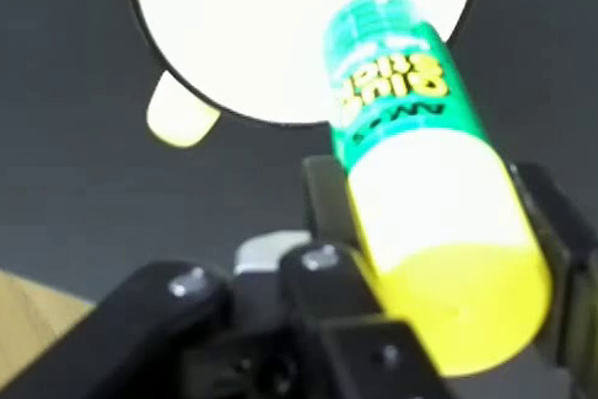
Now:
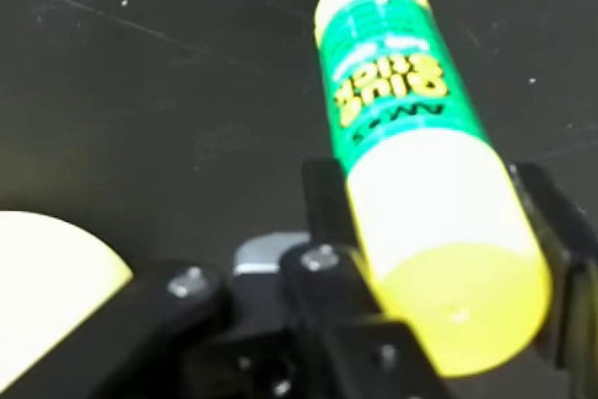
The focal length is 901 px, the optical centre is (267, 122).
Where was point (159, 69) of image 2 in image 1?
out of view
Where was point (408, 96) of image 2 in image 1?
moved
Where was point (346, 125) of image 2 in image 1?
moved
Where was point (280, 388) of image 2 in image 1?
on the gripper
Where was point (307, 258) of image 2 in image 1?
on the gripper
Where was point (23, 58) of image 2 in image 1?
out of view
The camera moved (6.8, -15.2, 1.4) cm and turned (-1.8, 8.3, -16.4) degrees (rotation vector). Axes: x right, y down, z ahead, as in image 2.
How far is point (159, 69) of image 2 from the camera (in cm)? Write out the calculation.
In image 1: out of view, so can't triangulate
Estimated depth ≈ 26.4 cm
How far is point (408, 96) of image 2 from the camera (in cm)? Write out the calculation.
In image 1: it moved, so can't triangulate
Estimated depth ≈ 17.0 cm
